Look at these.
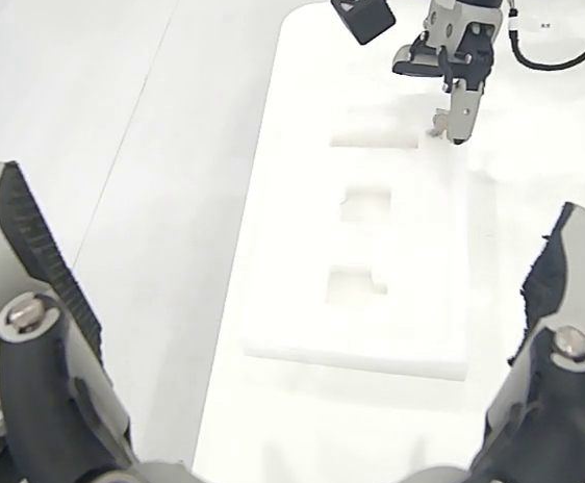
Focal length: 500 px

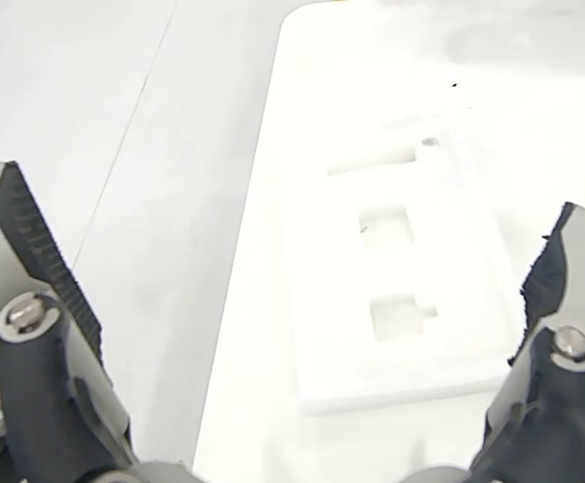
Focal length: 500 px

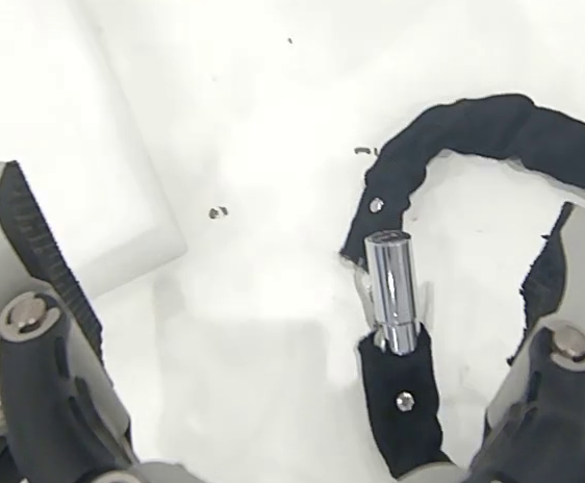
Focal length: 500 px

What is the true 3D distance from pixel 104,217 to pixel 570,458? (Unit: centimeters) Going straight from pixel 104,217 to pixel 570,458 covers 18.5 cm.
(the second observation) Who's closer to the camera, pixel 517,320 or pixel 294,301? For pixel 517,320 versus pixel 294,301, closer to the camera is pixel 517,320.
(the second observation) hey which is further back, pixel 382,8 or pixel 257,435 As for pixel 382,8 and pixel 257,435, the farther away is pixel 382,8.
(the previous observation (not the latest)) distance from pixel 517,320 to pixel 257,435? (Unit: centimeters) The distance separating pixel 517,320 and pixel 257,435 is roughly 23.5 cm.
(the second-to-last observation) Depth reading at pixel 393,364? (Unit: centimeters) Measured from the camera, pixel 393,364 is 42.8 cm away.
